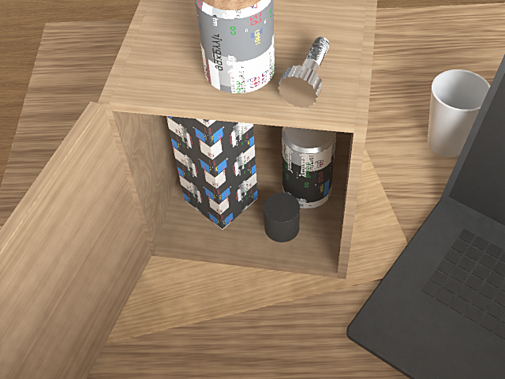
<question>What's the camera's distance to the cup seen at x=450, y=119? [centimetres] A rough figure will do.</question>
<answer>Approximately 87 centimetres.</answer>
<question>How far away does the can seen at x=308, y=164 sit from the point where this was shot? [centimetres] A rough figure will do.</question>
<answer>Approximately 80 centimetres.</answer>
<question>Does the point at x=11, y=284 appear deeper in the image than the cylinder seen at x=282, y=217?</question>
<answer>No.</answer>
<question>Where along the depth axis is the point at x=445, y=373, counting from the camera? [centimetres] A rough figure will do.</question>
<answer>Approximately 74 centimetres.</answer>
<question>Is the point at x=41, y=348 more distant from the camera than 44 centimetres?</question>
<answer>Yes.</answer>
